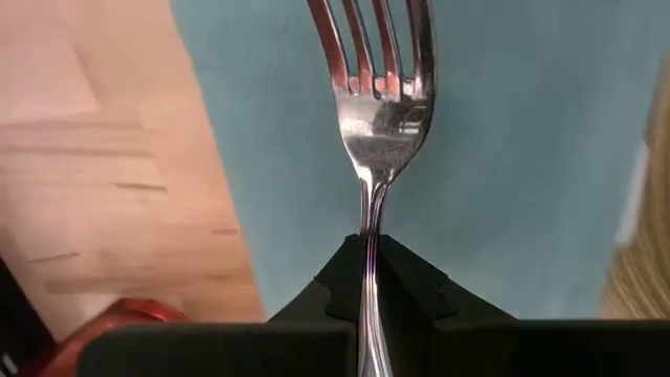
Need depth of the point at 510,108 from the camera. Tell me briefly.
The depth of the point at 510,108 is 9.3 centimeters.
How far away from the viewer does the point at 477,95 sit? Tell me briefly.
Looking through the camera, the point at 477,95 is about 9.3 centimeters away.
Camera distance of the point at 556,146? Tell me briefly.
From the lens, the point at 556,146 is about 9.5 centimeters away.
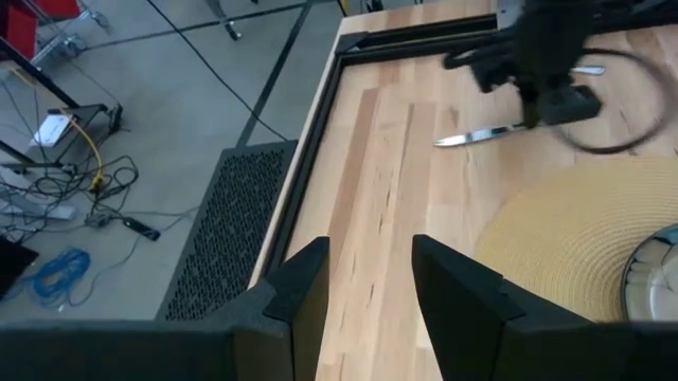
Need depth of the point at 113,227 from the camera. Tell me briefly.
The depth of the point at 113,227 is 185.9 centimeters.
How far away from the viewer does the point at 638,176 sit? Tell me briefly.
Looking through the camera, the point at 638,176 is about 39.4 centimeters away.
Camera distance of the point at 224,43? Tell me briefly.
From the lens, the point at 224,43 is about 280.8 centimeters away.
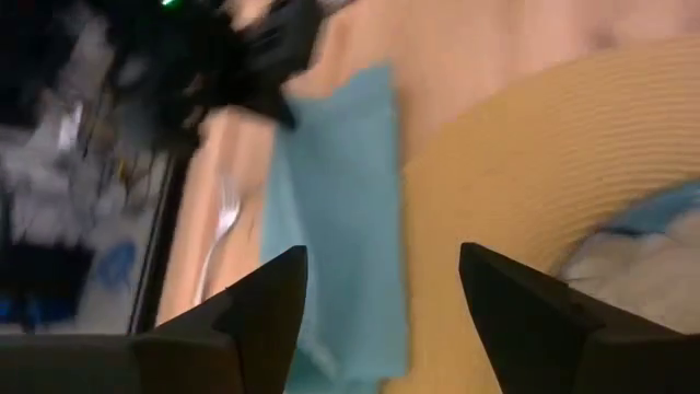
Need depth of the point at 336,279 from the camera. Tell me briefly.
The depth of the point at 336,279 is 27.0 centimeters.
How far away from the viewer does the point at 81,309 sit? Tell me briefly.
Looking through the camera, the point at 81,309 is about 199.2 centimeters away.
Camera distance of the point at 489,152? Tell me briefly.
From the lens, the point at 489,152 is about 24.1 centimeters away.
